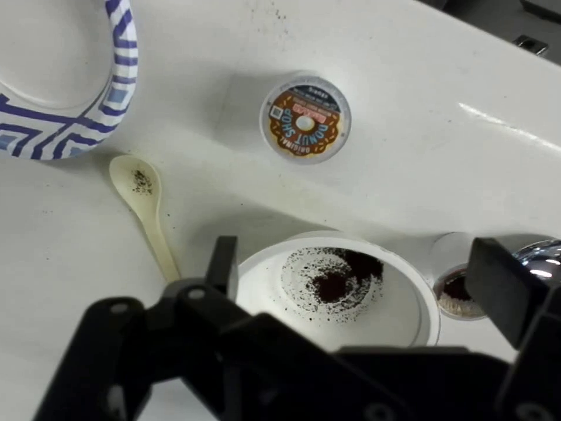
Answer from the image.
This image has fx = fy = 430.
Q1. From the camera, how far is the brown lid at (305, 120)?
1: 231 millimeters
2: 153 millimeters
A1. 1: 231 millimeters

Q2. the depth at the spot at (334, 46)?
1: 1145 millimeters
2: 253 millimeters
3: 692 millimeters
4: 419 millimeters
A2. 2: 253 millimeters

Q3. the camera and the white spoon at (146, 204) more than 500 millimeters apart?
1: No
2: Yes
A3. 1: No

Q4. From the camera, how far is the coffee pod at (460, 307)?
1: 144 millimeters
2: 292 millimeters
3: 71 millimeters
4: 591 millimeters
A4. 2: 292 millimeters

